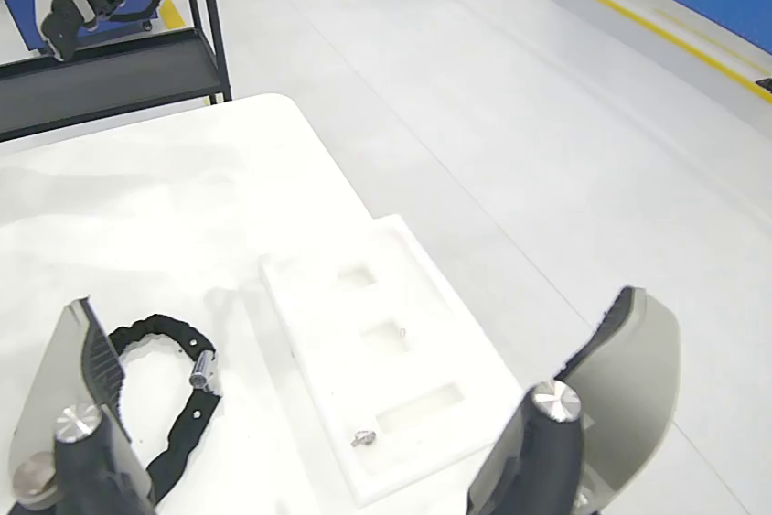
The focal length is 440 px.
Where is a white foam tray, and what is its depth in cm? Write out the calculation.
Pixel: (396, 360)
Endpoints: (349, 233), (445, 467)
Size in pixels = sqrt((445 - 349)**2 + (467 - 233)**2) = 253 px
Actual size ~ 29.5 cm
Depth = focal length * actual size / size in pixels = 440 * 29.5 / 253 = 51.3 cm
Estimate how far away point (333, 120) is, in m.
1.761
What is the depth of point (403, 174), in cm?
159.3
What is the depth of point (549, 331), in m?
1.228
